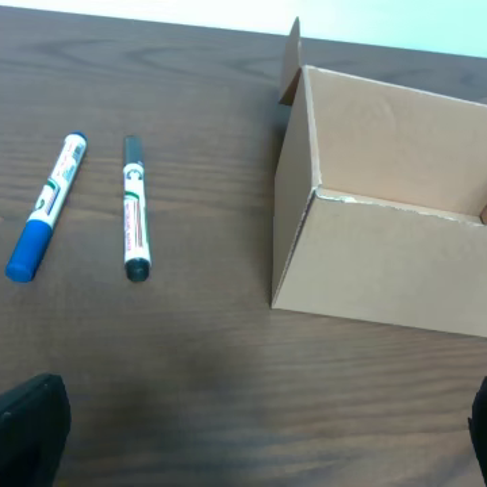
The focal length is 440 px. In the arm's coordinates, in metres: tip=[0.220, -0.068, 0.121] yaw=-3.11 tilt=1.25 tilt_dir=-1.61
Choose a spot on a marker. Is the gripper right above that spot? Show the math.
Marker: at (27, 254)
Where the gripper would land: below the picture
Offset right in the picture ~ -0.116 m
Offset up in the picture ~ 0.132 m
Picture right, in the arm's axes = (cos(yaw), sin(yaw)) = (cos(-3.11), sin(-3.11)) = (-1.000, -0.032)
Picture up, in the arm's axes = (-sin(yaw), cos(yaw)) = (0.032, -1.000)
Move = offset right * picture right + offset up * picture up = -0.116 * (-1.000, -0.032) + 0.132 * (0.032, -1.000) = (0.120, -0.128) m
Target = tip + move = (0.220, -0.068) + (0.120, -0.128) = (0.340, -0.196) m
Distance to move = sqrt(0.120**2 + (-0.128)**2) = 0.175 m
Lined up (within 0.02 m)? 0.175 >= 0.02, so no
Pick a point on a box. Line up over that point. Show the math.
Box: at (455, 230)
Where the gripper would land: below the picture
Offset right in the picture ~ 0.108 m
Offset up in the picture ~ 0.120 m
Picture right, in the arm's axes = (cos(yaw), sin(yaw)) = (cos(-3.11), sin(-3.11)) = (-1.000, -0.032)
Picture up, in the arm's axes = (-sin(yaw), cos(yaw)) = (0.032, -1.000)
Move = offset right * picture right + offset up * picture up = 0.108 * (-1.000, -0.032) + 0.120 * (0.032, -1.000) = (-0.104, -0.123) m
Target = tip + move = (0.220, -0.068) + (-0.104, -0.123) = (0.116, -0.191) m
Distance to move = sqrt((-0.104)**2 + (-0.123)**2) = 0.161 m
Already lined up (within 0.02 m)? 0.161 >= 0.02, so no
